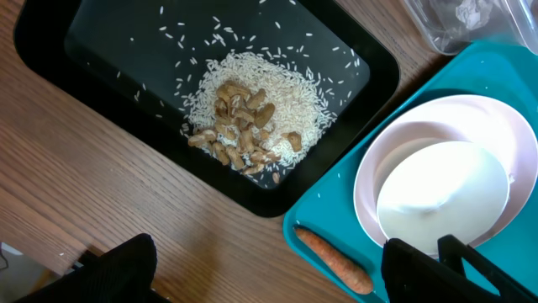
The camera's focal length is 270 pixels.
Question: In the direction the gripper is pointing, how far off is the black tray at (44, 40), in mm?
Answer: 187 mm

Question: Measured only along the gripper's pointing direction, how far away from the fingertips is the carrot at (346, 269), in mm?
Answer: 153 mm

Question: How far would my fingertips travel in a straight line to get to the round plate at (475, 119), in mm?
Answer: 272 mm

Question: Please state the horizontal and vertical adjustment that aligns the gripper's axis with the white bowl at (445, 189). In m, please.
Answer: Right: 0.194 m, down: 0.096 m

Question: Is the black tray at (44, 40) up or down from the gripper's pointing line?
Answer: Up

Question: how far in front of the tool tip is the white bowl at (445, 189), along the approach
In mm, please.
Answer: 179 mm

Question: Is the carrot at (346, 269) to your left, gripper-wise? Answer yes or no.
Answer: No

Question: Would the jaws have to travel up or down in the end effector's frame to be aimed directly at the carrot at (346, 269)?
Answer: Down

